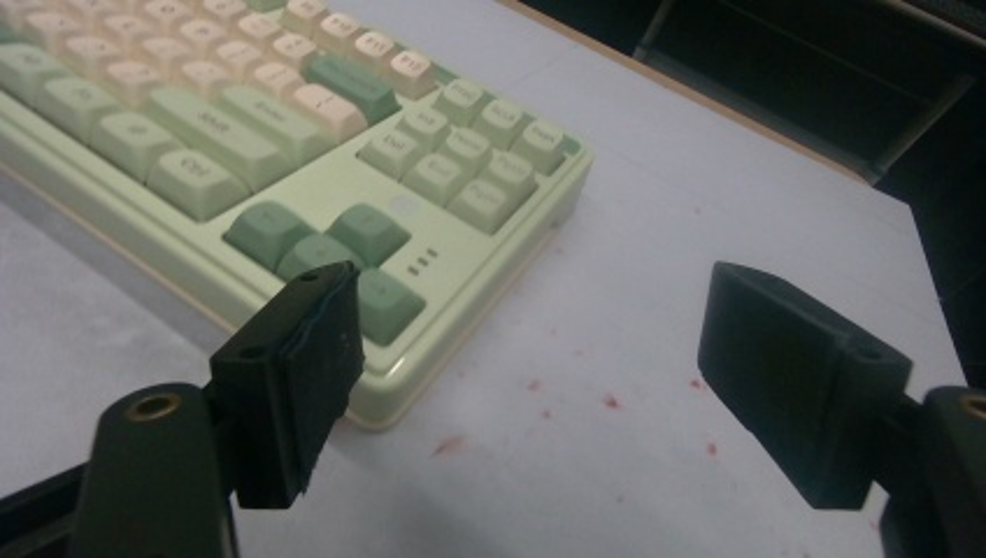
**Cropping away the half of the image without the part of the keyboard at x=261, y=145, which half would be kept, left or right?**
left

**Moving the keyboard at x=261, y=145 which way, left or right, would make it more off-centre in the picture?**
left

